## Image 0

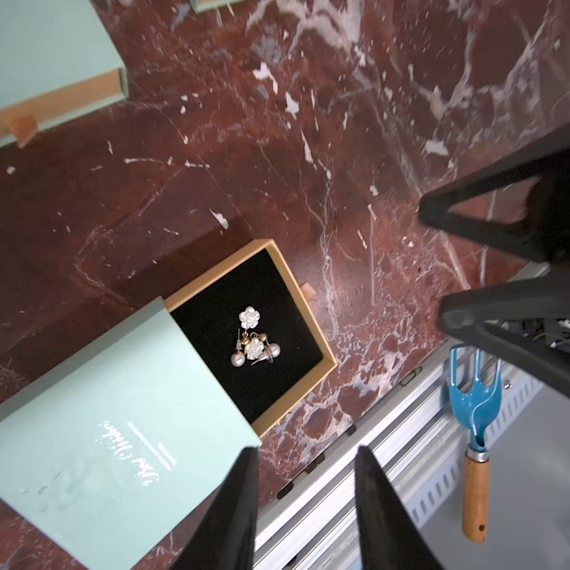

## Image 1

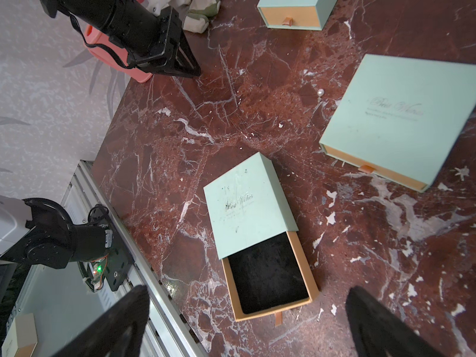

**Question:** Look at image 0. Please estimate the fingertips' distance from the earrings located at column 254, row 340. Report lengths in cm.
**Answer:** Roughly 10 cm.

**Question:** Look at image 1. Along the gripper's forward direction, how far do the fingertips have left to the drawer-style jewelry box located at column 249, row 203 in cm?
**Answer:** Roughly 13 cm.

